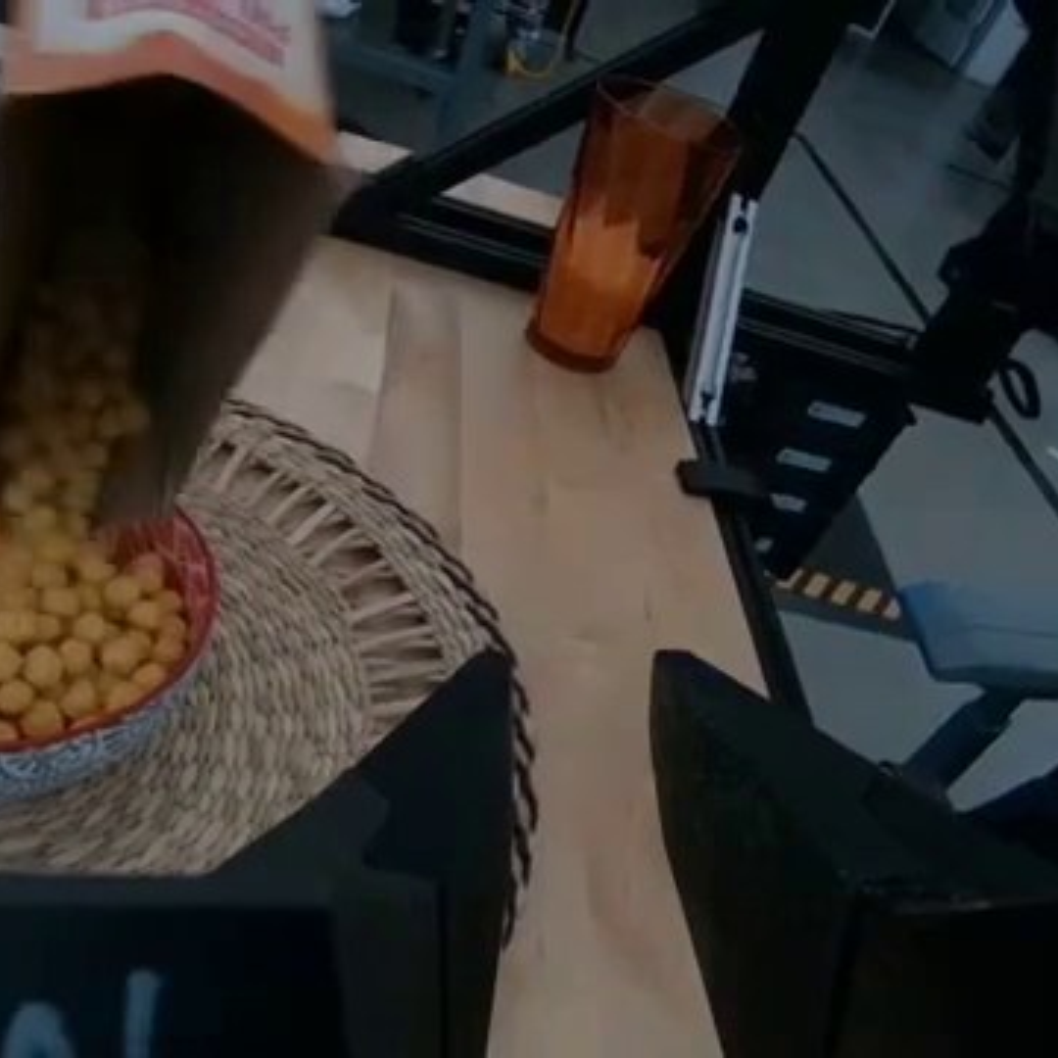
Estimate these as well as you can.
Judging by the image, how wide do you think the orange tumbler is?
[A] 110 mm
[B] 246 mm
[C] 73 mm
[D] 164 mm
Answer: [C] 73 mm
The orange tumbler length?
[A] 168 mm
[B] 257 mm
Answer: [A] 168 mm
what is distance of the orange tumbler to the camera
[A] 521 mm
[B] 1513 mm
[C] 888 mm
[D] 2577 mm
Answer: [A] 521 mm
